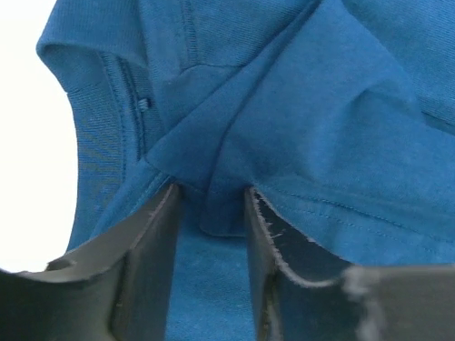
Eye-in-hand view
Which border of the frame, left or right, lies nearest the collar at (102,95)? left
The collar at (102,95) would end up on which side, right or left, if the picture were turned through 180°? right
